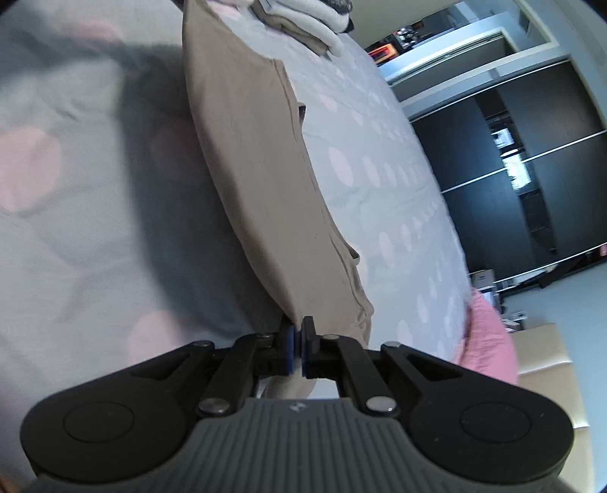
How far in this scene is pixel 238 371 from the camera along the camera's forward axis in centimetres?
7.2

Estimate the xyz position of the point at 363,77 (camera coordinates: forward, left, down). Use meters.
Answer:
(0.922, -0.252, -0.685)

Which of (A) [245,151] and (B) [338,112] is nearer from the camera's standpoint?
(A) [245,151]

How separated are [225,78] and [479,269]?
257.4 cm

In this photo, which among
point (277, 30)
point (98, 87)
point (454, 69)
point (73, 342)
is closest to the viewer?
point (73, 342)

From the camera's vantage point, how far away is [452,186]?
7.111ft

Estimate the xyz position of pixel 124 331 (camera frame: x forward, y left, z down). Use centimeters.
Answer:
(16.3, 11.7, 5.2)

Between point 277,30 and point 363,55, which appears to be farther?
point 363,55

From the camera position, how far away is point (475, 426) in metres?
0.043

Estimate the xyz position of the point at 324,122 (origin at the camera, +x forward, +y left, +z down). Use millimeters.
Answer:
(490, -50, -247)

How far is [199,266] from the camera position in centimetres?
22.4

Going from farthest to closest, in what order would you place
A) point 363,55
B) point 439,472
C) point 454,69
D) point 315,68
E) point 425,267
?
point 454,69, point 363,55, point 425,267, point 315,68, point 439,472

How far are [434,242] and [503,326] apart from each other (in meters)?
0.521

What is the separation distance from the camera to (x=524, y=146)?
1.697 m

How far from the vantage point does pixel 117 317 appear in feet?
0.532

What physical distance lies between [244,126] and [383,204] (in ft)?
1.537

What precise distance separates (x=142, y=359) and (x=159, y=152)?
17.1 centimetres

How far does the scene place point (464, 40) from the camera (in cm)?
239.7

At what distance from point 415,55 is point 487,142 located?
6.452ft

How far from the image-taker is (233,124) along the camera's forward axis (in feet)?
0.578

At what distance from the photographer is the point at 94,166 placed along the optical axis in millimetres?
170
